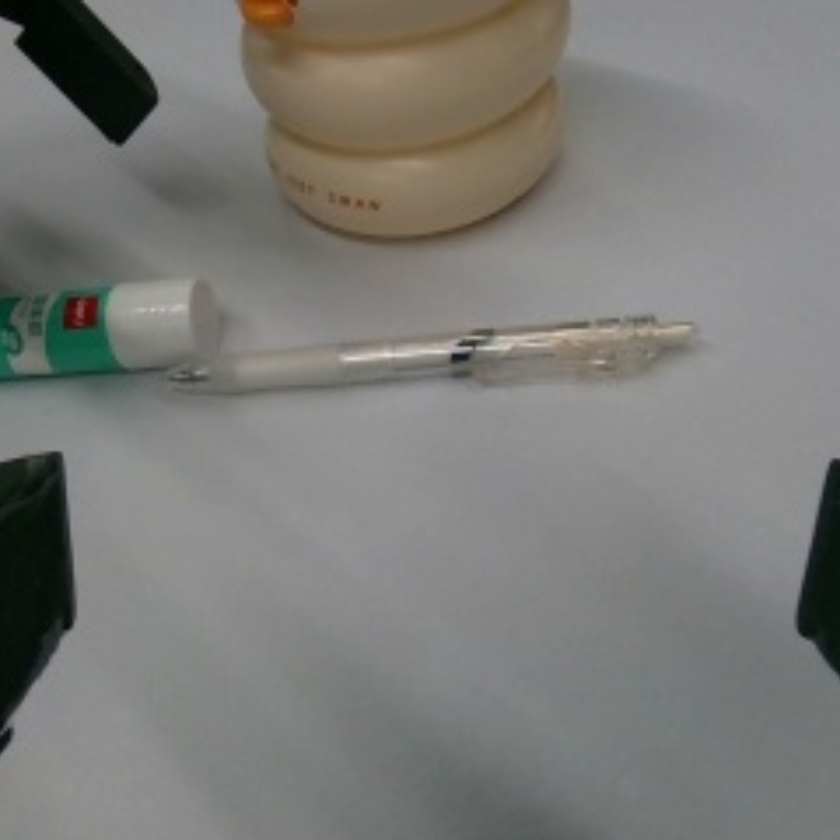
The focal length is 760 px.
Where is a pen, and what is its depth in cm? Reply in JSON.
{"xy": [607, 344], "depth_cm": 20.0}
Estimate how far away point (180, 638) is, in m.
0.174
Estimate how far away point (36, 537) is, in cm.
7.9
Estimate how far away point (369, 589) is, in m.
0.174
